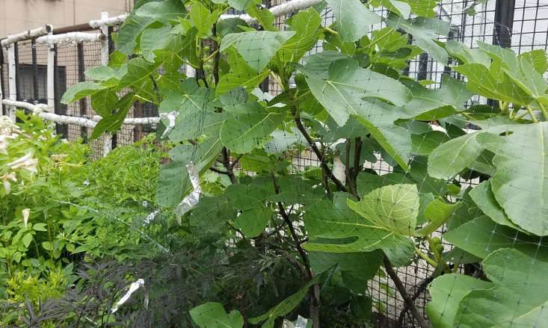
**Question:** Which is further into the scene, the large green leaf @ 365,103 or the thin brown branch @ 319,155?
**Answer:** the thin brown branch

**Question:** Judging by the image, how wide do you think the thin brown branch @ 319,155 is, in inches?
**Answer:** 0.6 in

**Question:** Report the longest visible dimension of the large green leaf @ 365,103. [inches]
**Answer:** 11.2 in

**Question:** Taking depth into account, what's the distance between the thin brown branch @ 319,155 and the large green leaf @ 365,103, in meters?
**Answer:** 0.270 m

